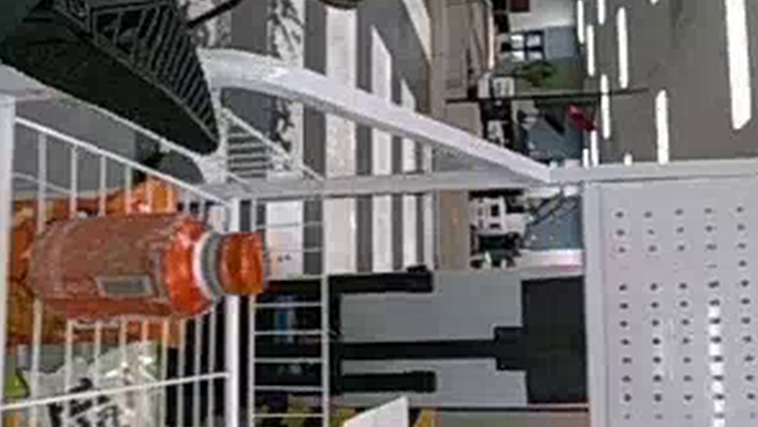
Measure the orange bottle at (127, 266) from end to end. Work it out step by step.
Actual size ≈ 14.2 cm
Edge pixels: (29, 269), (260, 263)
Apparent size = √((260 − 29)² + (269 − 263)²) = 231 px
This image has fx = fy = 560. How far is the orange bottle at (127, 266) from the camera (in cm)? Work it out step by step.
Distance = focal length × actual size ÷ apparent size = 560 × 14.2 ÷ 231 = 34.4 cm
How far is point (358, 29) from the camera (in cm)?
381.2
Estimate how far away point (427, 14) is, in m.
6.174
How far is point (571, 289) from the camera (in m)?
1.477
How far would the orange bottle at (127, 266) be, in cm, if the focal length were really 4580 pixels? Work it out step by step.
Distance = focal length × actual size ÷ apparent size = 4580 × 14.2 ÷ 231 = 281.5 cm
